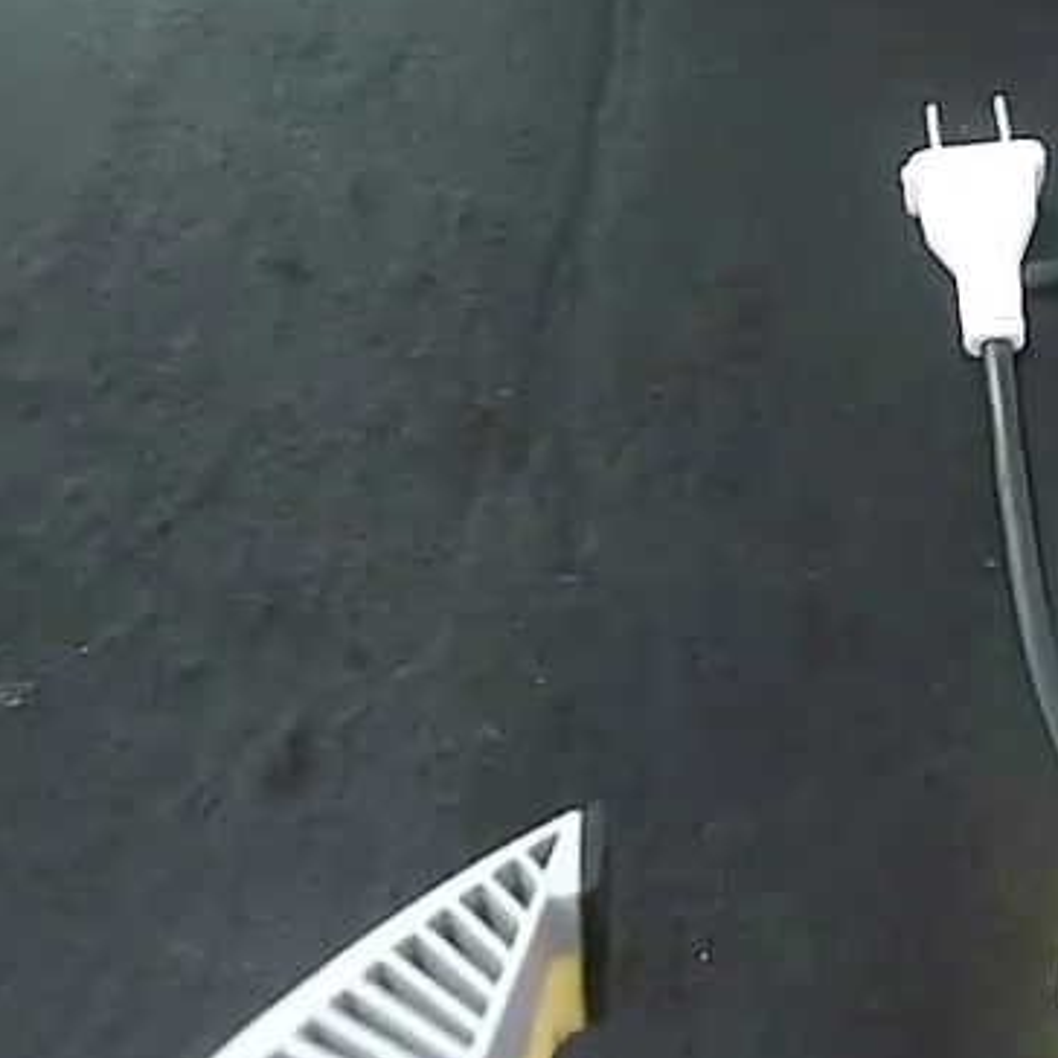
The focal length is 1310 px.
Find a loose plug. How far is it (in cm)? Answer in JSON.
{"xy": [978, 210], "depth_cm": 22.6}
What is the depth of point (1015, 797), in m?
0.178
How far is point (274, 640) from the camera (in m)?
0.199
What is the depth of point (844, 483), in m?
0.206
